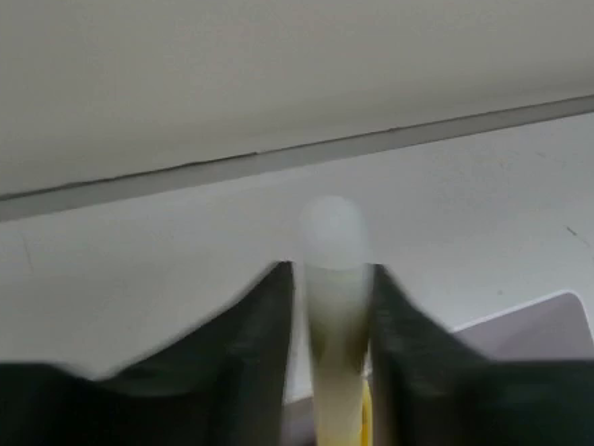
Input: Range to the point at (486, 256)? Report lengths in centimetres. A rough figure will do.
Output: 39cm
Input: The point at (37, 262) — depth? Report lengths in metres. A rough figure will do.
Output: 0.36m
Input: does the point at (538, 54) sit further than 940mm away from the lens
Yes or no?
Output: no
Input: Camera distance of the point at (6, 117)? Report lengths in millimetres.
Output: 339mm
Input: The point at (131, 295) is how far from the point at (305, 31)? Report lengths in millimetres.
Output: 206mm
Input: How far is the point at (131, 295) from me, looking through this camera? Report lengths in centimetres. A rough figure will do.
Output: 35cm
